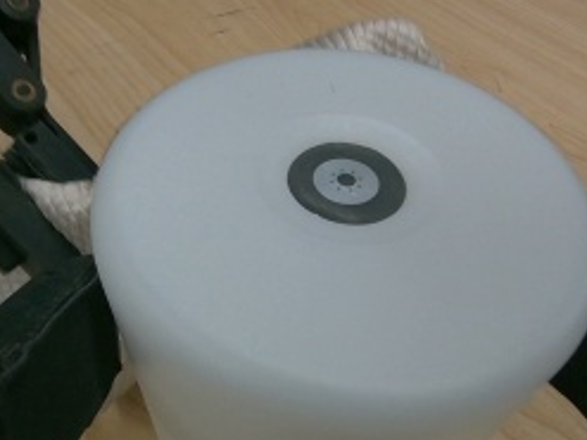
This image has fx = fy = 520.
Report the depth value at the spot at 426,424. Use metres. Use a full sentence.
Relative to the camera, the spot at 426,424 sits at a depth of 0.055 metres.
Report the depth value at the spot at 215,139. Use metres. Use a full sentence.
Relative to the camera, the spot at 215,139 sits at a depth of 0.081 metres.
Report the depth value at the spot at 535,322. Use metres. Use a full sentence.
Relative to the camera, the spot at 535,322 sits at a depth of 0.062 metres.
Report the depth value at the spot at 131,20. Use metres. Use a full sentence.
Relative to the camera, the spot at 131,20 sits at a depth of 0.357 metres.
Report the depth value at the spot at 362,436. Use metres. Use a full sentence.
Relative to the camera, the spot at 362,436 sits at a depth of 0.056 metres.
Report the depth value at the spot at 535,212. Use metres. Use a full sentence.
Relative to the camera, the spot at 535,212 sits at a depth of 0.074 metres.
